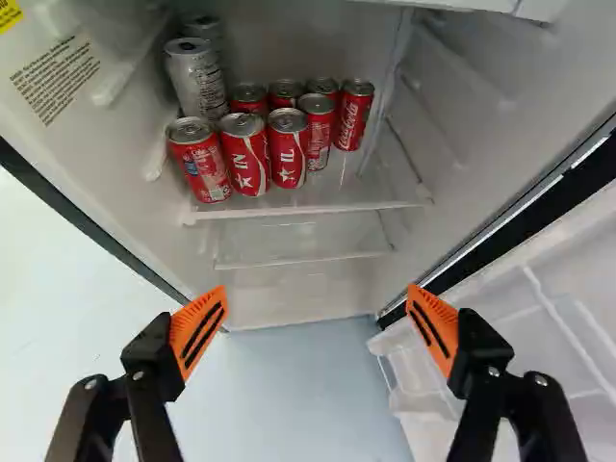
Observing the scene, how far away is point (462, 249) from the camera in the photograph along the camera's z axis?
345 millimetres

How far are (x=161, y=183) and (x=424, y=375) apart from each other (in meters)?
0.50

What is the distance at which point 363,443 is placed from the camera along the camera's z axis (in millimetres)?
502

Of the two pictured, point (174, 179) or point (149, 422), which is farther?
point (174, 179)

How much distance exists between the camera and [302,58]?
1.337 ft

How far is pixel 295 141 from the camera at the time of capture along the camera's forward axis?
301 mm

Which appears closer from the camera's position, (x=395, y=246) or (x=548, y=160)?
(x=548, y=160)

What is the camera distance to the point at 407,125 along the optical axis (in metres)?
0.43

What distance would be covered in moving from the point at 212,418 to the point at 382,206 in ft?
1.89

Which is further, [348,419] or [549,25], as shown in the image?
[348,419]

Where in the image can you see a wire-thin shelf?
(308, 208)

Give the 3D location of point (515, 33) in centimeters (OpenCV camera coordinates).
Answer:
(20.1, -21.2, 22.3)

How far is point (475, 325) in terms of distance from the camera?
122 mm

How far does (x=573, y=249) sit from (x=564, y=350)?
8.7 cm

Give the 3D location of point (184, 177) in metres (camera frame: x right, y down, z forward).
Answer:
(-0.201, -0.096, 0.344)

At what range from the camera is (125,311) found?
61.4 cm

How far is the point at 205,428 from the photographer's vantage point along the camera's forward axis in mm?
492

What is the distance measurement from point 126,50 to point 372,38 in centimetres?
37.5
